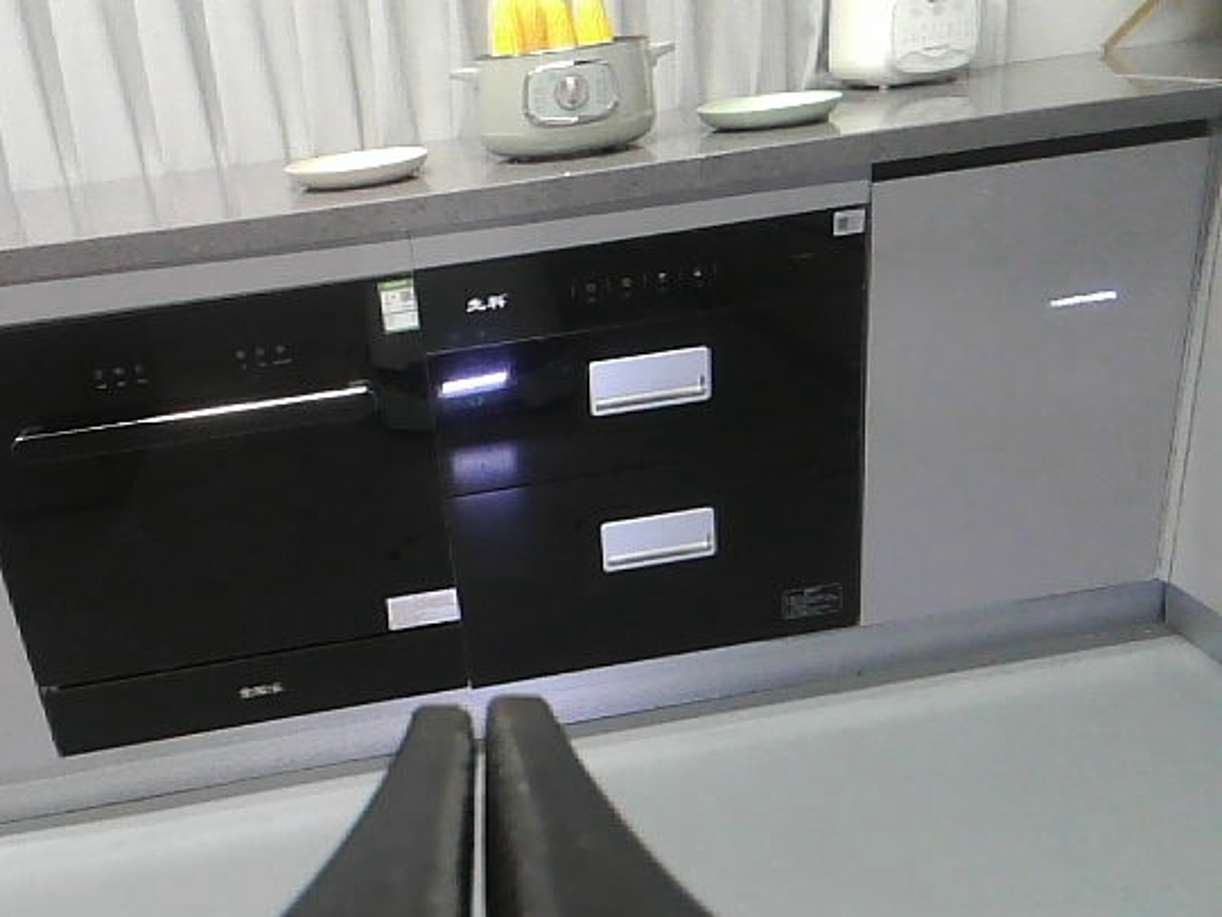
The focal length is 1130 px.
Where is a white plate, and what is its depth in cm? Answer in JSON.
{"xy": [387, 163], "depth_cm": 144.9}
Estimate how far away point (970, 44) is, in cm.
177.2
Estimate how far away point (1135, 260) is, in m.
1.500
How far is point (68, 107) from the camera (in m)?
1.863
